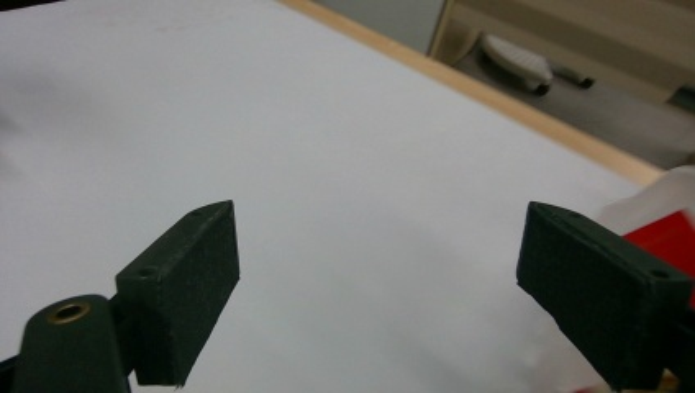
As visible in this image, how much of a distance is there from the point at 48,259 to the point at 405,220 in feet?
0.786

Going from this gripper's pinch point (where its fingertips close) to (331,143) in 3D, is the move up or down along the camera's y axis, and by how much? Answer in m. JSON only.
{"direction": "up", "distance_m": 0.055}

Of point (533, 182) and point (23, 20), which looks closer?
point (533, 182)

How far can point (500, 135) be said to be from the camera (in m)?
0.381

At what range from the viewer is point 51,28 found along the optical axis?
385mm

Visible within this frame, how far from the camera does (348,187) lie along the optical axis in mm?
295

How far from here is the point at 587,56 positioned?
1.183m

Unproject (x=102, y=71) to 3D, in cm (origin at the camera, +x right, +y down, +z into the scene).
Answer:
(-24.2, -12.4, 35.0)

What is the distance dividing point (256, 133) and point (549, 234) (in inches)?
10.91

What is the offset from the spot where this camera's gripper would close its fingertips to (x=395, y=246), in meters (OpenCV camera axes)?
(0.028, 0.031, 0.152)

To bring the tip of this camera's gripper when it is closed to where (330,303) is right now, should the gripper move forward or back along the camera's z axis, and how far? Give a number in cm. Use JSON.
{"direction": "forward", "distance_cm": 11.3}

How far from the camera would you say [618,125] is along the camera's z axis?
1.638m

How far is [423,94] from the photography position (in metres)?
0.413

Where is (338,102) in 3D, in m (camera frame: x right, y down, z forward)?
(-0.009, -0.099, 0.375)

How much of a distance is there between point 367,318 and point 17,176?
0.879 ft

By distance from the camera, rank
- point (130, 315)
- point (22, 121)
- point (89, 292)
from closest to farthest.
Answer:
point (130, 315) → point (89, 292) → point (22, 121)

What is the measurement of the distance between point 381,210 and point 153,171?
0.180 metres

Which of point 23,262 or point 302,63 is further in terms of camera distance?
point 302,63

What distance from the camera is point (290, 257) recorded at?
24.3cm

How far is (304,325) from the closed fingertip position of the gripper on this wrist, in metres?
0.128

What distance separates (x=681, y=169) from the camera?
0.777 feet

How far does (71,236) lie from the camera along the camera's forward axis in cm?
22.9

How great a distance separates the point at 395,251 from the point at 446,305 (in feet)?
0.166

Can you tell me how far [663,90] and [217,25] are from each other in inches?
52.76

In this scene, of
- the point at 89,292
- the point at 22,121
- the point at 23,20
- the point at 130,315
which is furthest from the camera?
the point at 23,20

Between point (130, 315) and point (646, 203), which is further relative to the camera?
point (646, 203)

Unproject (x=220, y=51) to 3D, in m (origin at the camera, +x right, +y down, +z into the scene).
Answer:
(-0.145, -0.166, 0.406)
